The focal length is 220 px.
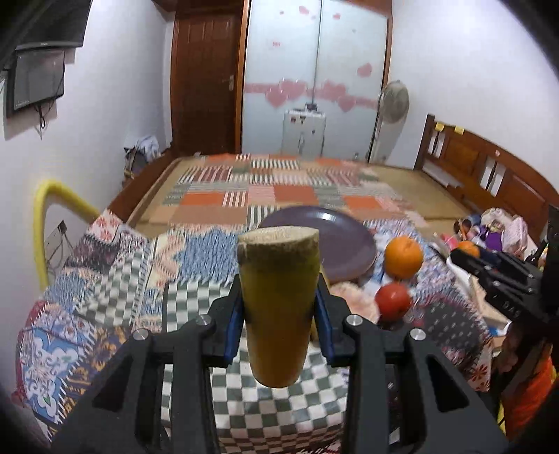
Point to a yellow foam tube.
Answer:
(39, 218)

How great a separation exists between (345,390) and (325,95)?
7.504ft

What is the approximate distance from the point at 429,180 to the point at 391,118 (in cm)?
65.7

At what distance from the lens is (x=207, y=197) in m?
0.856

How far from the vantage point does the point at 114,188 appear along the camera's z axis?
1.333 meters

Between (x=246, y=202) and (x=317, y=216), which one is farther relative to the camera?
(x=246, y=202)

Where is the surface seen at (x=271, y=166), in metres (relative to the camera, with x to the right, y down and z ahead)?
(-0.047, -0.331, 1.180)

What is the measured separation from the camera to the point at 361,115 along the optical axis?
6.537 feet

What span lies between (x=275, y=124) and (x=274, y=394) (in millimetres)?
2189

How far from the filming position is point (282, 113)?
1.942 meters

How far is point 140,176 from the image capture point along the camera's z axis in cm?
77.3

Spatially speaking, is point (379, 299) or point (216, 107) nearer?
point (379, 299)

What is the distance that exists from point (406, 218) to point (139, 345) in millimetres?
1000

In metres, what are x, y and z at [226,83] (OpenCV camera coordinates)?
(-0.653, -1.720, 2.127)

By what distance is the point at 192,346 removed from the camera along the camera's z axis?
6.1 centimetres

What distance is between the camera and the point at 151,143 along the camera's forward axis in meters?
1.546

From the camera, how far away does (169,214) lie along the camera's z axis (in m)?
0.736

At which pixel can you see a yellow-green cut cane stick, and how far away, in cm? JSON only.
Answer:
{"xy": [280, 307], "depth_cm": 8.7}

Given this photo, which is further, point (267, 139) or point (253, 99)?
point (267, 139)

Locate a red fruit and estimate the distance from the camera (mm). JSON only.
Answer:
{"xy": [393, 300], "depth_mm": 215}
